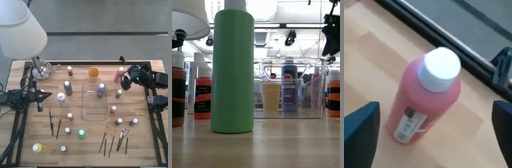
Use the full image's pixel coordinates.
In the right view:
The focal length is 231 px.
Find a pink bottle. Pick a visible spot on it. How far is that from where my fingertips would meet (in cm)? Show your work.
Where the fingertips would meet: at (442, 112), depth ≈ 10.9 cm
Pink bottle: at (424, 98), depth ≈ 17.7 cm
Ahead = object depth - fingertip depth = 17.7 - 10.9 = 6.8 cm
Right of the fingertips ≈ -0.7 cm
Down from the fingertips ≈ 0.1 cm
Straight-line distance = √(ahead² + right² + down²) = √(6.8² + (-0.7)² + 0.1²) = 6.8 cm
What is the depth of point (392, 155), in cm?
28.1
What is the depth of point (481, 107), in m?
0.340
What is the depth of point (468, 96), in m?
0.344
